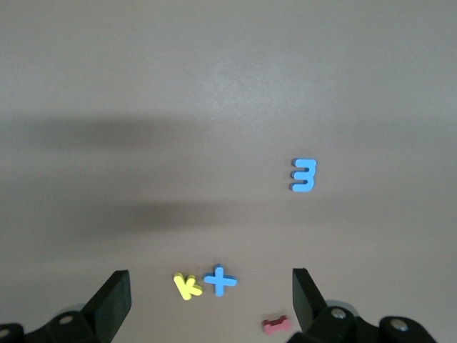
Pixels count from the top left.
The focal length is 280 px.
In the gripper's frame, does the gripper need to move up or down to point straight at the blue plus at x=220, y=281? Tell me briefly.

You'd move down.

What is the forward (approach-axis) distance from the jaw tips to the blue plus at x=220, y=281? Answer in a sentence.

The approach-axis offset between the TCP and the blue plus at x=220, y=281 is 14.2 centimetres.

